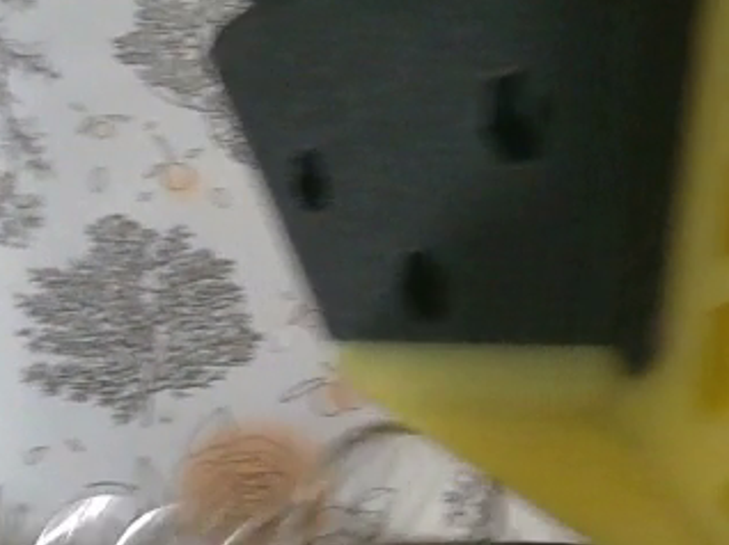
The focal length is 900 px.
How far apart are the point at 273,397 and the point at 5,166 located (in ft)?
0.324

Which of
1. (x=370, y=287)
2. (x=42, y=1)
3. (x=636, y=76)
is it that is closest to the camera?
(x=636, y=76)

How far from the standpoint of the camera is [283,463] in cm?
24.2

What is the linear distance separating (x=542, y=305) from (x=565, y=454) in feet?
0.044

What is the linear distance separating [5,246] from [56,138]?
0.037m

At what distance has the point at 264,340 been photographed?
25.5 centimetres

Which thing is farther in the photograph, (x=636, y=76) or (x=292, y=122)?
(x=292, y=122)

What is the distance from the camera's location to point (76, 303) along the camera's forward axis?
0.799 ft

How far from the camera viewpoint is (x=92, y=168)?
0.857ft

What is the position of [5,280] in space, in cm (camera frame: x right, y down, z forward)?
(-9.5, 0.2, 24.1)

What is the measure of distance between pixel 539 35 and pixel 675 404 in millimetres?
27

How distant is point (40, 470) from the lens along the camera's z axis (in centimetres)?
22.3

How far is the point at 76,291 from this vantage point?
24.5cm

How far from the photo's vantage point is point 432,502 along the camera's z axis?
0.249 meters

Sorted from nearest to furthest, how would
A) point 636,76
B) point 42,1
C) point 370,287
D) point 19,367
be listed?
point 636,76 < point 370,287 < point 19,367 < point 42,1

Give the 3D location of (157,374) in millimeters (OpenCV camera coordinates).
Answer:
(-56, 28, 242)

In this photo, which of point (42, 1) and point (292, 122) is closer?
point (292, 122)

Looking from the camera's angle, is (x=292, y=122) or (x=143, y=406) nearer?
(x=292, y=122)

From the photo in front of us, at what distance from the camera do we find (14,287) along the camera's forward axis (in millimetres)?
241

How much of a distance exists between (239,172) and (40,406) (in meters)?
0.090

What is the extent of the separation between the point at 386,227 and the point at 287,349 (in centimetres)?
18.8

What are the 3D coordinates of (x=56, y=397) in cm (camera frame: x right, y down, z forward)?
(-7.9, 3.2, 23.2)

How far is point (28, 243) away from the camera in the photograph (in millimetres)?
246
